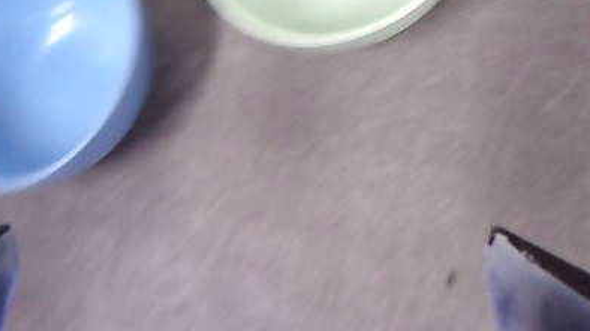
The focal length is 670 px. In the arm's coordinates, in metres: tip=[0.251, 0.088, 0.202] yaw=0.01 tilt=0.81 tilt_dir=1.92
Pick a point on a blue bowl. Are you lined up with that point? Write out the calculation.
Blue bowl: pixel (29, 63)
Where the gripper would land if lowered straight down: (390, 322)
Gap right in the image ≈ -0.205 m
Gap up in the image ≈ 0.153 m
Image right, in the arm's axes = (cos(yaw), sin(yaw)) = (cos(0.01), sin(0.01)) = (1.000, 0.010)
Image up, in the arm's axes = (-sin(yaw), cos(yaw)) = (-0.010, 1.000)
Move = gap right · image right + gap up · image up = -0.205 · (1.000, 0.010) + 0.153 · (-0.010, 1.000) = (-0.207, 0.151) m
Target = tip + move = (0.251, 0.088) + (-0.207, 0.151) = (0.044, 0.239) m
Length of the move = √((-0.207)² + 0.151²) = 0.256 m
Lined up (within 0.02 m)? 0.256 ≥ 0.02, so no
